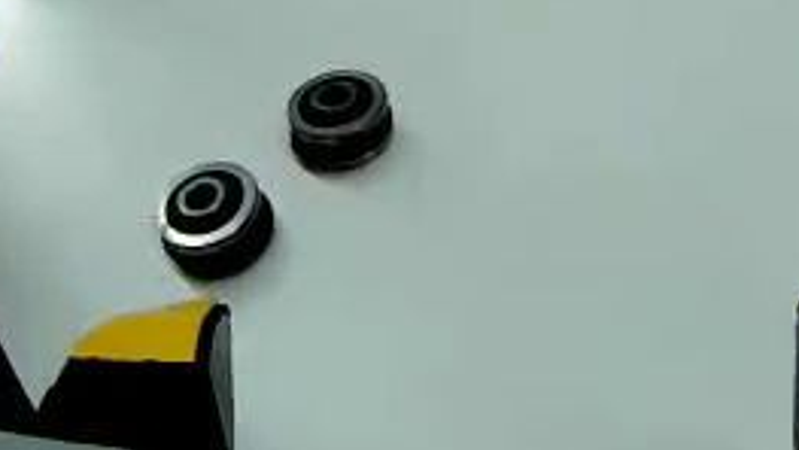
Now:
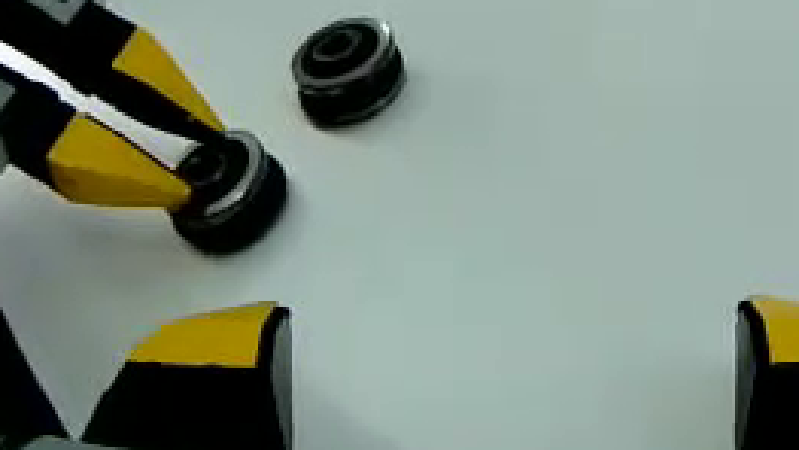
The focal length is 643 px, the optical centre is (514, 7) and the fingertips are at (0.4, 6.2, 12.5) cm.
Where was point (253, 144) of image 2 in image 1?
[247, 180]
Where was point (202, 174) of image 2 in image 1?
[198, 203]
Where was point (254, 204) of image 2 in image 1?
[245, 239]
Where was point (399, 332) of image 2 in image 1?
[377, 377]
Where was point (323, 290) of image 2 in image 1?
[305, 329]
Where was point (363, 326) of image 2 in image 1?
[343, 368]
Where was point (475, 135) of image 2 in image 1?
[462, 195]
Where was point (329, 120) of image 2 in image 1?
[320, 164]
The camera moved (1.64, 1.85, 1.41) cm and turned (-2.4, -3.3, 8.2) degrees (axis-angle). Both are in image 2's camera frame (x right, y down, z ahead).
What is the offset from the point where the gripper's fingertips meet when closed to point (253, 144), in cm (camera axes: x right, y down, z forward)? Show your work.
Match in image 1: (247, 180)
Lens distortion: noticeable, but triangulation still works here
With the camera's turn undone = (247, 180) rotated by (2.4, 3.3, -8.2) degrees = (316, 181)
Disparity in x = 316 − 253 = 63 px
Pixels from centre = 316 − 514 = -198 px
Depth = (focal length × move right − pixels from centre × move ahead) / disparity = (643 × 1.64 − (-198) × 1.41) / 63 = (1054.52 − (-279.18)) / 63 = 1333.7 / 63 = 21.2 cm
Right of the camera ≈ -9.2 cm
Down from the camera ≈ 4.8 cm
From the fingertips = (right, down, depth) − fingertips = (-9.2, 4.8, 21.2) − (0.4, 6.2, 12.5) = (-9.6, -1.4, 8.7) cm
Is that point where the fingertips would close? no
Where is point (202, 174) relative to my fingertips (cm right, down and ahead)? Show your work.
Match in image 1: (198, 203)
Lens distortion: noticeable, but triangulation still works here
With the camera's turn undone = (198, 203) rotated by (2.4, 3.3, -8.2) degrees = (274, 208)
Disparity in x = 274 − 202 = 72 px
Pixels from centre = 274 − 514 = -240 px
Depth = (focal length × move right − pixels from centre × move ahead) / disparity = (643 × 1.64 − (-240) × 1.41) / 72 = (1054.52 − (-338.4)) / 72 = 1392.92 / 72 = 19.3 cm
Right of the camera ≈ -10.5 cm
Down from the camera ≈ 5.6 cm
From the fingertips = (right, down, depth) − fingertips = (-10.5, 5.6, 19.3) − (0.4, 6.2, 12.5) = (-10.9, -0.6, 6.8) cm
Is that point where the fingertips would close? no
